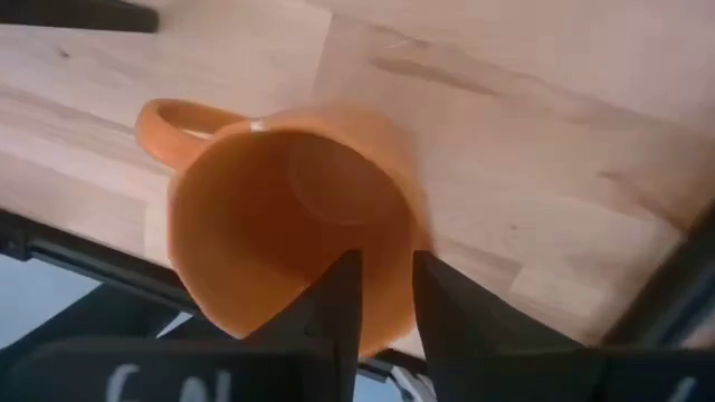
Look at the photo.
fingertip advance needed to reach the brown-orange mug - 3 inches
the brown-orange mug L/R of the jaws - left
